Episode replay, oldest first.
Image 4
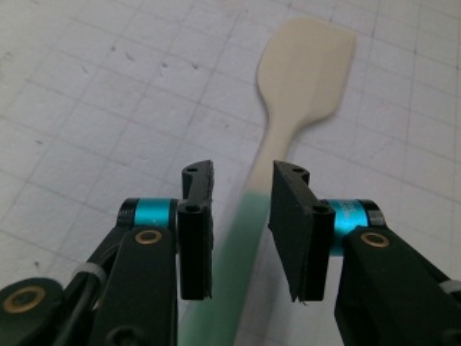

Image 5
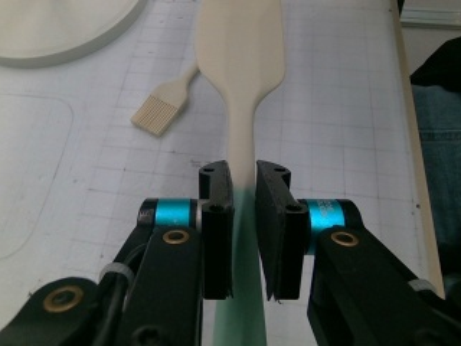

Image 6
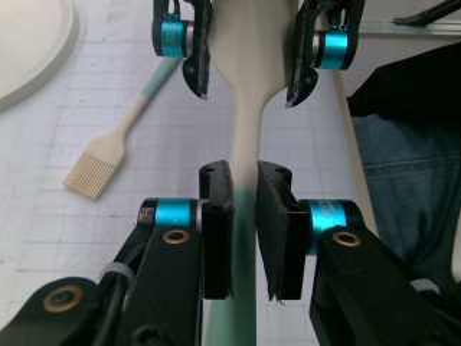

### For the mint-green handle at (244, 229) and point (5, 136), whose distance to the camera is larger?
point (5, 136)

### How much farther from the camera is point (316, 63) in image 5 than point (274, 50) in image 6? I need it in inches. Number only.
6.1

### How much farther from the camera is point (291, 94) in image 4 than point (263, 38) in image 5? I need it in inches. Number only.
0.9

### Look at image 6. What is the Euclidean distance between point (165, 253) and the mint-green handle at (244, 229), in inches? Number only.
1.4

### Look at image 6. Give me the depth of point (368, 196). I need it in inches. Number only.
9.6

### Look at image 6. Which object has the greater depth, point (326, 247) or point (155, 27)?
point (155, 27)

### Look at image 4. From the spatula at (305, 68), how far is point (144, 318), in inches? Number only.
5.5

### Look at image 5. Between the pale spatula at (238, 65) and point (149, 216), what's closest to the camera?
point (149, 216)

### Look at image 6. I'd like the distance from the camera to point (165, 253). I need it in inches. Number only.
2.5

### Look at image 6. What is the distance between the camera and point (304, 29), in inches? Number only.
4.7

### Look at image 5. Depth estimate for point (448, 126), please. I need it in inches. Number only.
13.0

